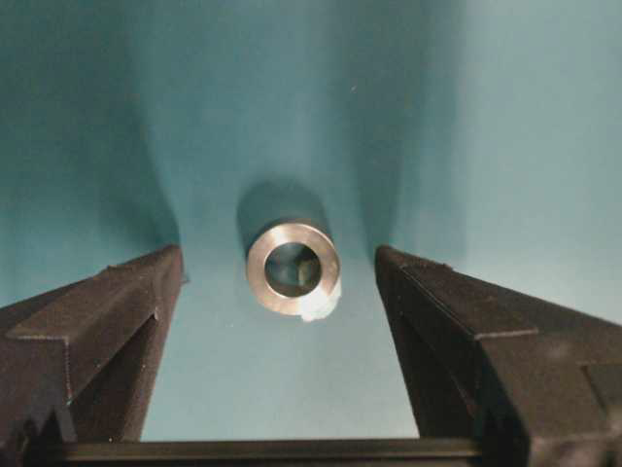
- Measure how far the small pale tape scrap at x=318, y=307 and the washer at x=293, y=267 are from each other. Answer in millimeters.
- I get 13 mm.
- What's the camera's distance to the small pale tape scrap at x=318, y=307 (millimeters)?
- It's 155 mm away.
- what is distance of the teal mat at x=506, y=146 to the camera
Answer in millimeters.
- Roughly 152 mm from the viewpoint.
